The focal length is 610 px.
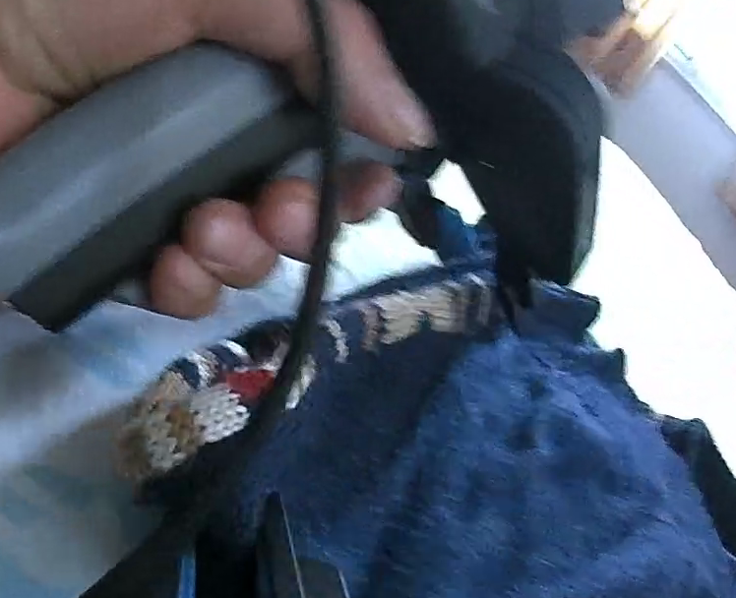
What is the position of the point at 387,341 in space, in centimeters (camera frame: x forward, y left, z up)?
(18.3, -0.6, -1.3)

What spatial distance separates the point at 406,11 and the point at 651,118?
2.070 metres

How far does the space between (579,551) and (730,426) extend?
406mm

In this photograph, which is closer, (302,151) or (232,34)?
(232,34)

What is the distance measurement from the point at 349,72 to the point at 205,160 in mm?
33

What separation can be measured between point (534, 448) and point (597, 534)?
0.040 meters

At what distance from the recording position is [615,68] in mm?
1823

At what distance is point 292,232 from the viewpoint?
0.123 metres

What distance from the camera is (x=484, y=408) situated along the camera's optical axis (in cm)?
19.8

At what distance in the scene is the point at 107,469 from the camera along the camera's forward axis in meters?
0.124

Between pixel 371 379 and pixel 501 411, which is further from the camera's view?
pixel 501 411

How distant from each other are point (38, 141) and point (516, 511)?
163mm

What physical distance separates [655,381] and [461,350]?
27.1 cm

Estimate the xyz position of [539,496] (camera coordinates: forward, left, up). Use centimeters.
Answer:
(18.6, -5.9, -6.2)

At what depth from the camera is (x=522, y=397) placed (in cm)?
21.5

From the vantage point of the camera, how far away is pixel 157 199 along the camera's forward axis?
0.347ft

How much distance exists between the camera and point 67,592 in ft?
0.326

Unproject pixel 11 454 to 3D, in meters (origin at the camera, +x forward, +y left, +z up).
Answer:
(0.111, 0.076, -0.034)

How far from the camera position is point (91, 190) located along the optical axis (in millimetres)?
95

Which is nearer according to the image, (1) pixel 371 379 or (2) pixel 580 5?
(2) pixel 580 5

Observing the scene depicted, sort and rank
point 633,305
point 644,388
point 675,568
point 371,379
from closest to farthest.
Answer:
point 371,379, point 675,568, point 644,388, point 633,305

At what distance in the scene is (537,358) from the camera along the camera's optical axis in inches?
9.59

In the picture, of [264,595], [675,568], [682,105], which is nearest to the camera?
[264,595]
